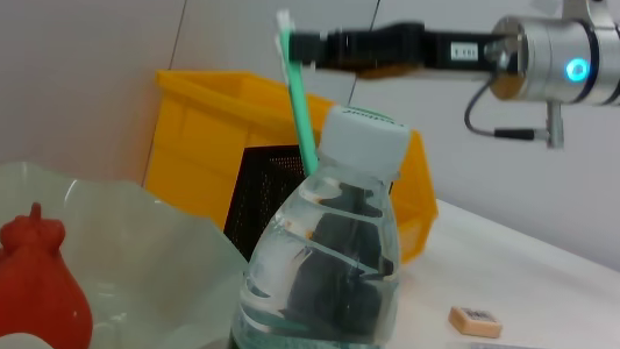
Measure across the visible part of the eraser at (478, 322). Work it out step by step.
Real size ~ 3.6 cm
Endpoints: (450, 319), (500, 325)
Apparent size = sqrt((500 - 450)**2 + (325 - 319)**2) = 50 px
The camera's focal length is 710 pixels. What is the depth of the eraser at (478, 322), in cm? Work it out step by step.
Distance = focal length * real size / apparent size = 710 * 3.6 / 50 = 51.1 cm
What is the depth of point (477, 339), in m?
0.52
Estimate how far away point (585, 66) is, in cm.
41.9
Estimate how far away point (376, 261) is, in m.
0.26
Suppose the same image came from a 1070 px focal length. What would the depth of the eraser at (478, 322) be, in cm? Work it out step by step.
Distance = focal length * real size / apparent size = 1070 * 3.6 / 50 = 77.0 cm
